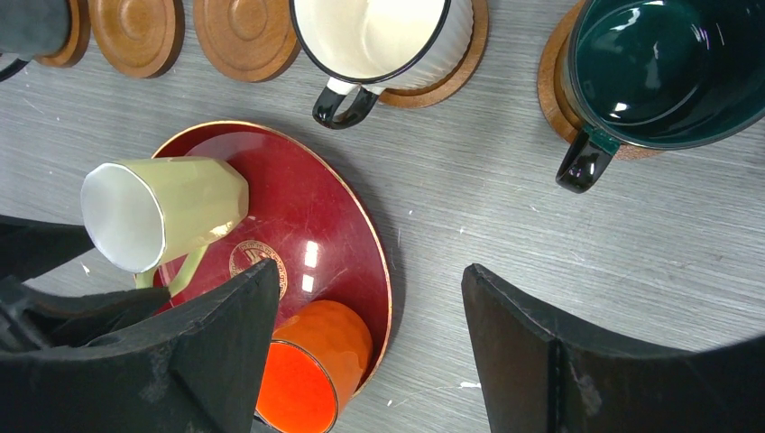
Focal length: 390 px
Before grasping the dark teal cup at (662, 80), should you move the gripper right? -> Yes
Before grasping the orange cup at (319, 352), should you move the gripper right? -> No
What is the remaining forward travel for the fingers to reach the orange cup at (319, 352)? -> Estimated 1.2 in.
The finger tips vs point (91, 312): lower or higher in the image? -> The finger tips are higher in the image.
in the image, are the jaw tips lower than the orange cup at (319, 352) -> No.
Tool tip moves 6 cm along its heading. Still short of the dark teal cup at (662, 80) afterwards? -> Yes
